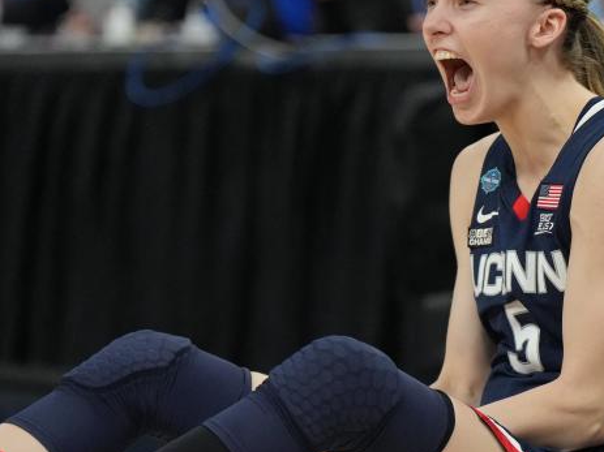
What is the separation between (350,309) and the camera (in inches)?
437

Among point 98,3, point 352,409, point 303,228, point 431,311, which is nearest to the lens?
point 352,409

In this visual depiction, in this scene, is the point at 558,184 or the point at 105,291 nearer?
the point at 558,184

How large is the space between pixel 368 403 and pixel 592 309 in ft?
1.62

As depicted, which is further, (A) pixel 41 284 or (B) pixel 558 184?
(A) pixel 41 284

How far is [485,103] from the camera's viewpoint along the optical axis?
573 centimetres

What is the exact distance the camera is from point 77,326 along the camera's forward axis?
41.0 feet

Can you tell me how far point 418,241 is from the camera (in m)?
10.0

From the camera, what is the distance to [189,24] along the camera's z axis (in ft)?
41.4

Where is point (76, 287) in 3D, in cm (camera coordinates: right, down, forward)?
(-65, 18, 1255)

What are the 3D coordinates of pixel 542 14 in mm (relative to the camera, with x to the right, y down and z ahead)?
(315, -278, 5723)

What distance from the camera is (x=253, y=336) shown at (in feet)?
38.3

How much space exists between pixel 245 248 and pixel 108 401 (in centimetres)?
628

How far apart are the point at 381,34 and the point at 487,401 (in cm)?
611

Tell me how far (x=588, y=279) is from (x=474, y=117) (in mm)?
382

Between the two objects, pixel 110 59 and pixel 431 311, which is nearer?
pixel 431 311

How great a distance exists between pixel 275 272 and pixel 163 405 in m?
6.02

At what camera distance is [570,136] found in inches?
227

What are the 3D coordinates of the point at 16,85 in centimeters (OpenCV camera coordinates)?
(-84, -42, 1292)

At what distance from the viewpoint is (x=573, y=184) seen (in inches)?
223

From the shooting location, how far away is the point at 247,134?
11.7m

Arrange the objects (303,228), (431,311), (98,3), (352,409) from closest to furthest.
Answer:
(352,409) → (431,311) → (303,228) → (98,3)

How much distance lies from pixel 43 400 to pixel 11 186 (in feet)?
24.2
